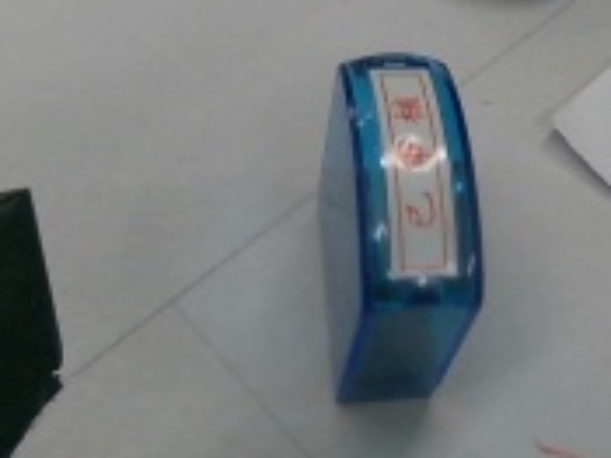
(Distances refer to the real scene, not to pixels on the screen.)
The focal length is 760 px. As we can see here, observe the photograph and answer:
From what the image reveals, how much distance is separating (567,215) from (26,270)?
0.13 metres

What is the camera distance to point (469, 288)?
11.5 centimetres

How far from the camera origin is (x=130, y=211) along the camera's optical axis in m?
0.18

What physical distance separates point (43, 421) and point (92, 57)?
0.297 ft

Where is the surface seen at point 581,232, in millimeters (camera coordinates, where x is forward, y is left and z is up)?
(177, -66, -1)

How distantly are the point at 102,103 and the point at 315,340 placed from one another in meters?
0.08

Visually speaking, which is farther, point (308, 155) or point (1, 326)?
point (308, 155)

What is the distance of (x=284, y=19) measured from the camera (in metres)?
0.20

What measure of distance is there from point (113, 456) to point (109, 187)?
0.06 metres

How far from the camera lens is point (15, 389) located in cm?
8.4

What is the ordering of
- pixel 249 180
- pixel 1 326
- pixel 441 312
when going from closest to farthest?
pixel 1 326 → pixel 441 312 → pixel 249 180

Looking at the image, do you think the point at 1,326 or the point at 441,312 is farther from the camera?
the point at 441,312

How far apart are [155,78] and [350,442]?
10.1cm

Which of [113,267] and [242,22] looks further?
[242,22]

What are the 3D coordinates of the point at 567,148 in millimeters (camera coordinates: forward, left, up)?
(189, -67, 20)

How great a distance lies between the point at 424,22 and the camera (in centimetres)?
20.6

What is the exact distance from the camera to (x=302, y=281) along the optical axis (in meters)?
0.17

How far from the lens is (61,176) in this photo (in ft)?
0.59

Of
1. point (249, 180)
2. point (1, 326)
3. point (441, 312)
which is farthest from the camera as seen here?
point (249, 180)

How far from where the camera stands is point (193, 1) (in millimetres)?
206

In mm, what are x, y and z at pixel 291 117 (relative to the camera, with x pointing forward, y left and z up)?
(190, 3, 27)

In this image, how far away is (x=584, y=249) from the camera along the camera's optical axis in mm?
175

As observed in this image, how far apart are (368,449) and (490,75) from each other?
4.07 inches
